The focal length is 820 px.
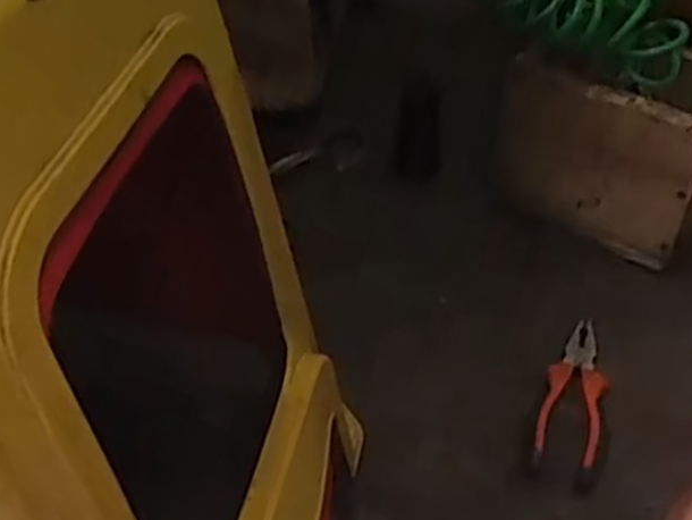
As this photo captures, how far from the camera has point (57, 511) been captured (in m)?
0.281

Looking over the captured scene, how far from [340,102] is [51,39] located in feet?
2.147

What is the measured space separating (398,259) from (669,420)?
278 mm

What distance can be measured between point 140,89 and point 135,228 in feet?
1.307

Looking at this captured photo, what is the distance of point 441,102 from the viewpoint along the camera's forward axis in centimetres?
86.8

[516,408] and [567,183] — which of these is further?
[567,183]

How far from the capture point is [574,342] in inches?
29.16

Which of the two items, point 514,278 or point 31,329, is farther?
point 514,278

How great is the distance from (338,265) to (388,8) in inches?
20.94

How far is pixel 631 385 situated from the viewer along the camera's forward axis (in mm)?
722

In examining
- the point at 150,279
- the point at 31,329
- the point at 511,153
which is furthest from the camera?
the point at 511,153

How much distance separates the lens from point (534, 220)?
84.6 centimetres

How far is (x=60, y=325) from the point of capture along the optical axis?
0.693 m

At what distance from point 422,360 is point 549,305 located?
5.57 inches

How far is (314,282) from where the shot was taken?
0.756 m

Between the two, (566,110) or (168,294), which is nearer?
(168,294)

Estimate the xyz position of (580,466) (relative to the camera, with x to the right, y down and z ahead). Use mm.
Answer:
(185, 163, 661)

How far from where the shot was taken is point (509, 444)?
2.243 feet

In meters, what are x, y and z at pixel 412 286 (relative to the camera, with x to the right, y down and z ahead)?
(0.063, 0.025, 0.792)

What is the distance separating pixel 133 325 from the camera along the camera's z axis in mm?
714

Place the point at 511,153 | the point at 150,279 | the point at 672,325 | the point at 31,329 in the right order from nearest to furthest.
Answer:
the point at 31,329 → the point at 150,279 → the point at 672,325 → the point at 511,153

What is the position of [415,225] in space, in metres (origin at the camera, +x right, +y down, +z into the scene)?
(0.071, -0.035, 0.839)

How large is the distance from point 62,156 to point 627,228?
0.651m
